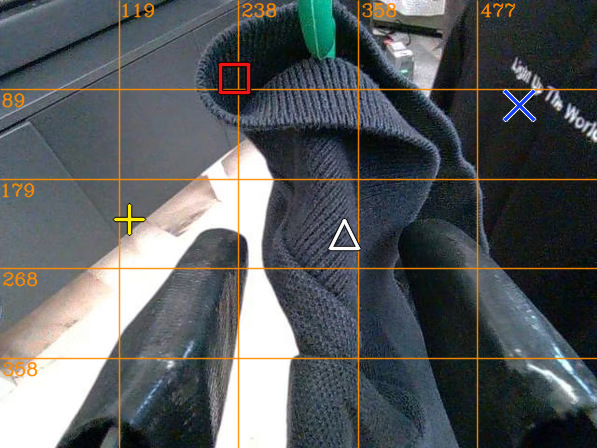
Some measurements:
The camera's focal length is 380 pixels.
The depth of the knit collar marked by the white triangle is 74mm.
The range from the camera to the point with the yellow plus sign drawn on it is 867mm.
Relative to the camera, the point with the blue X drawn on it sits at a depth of 330mm.
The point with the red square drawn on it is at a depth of 77mm.
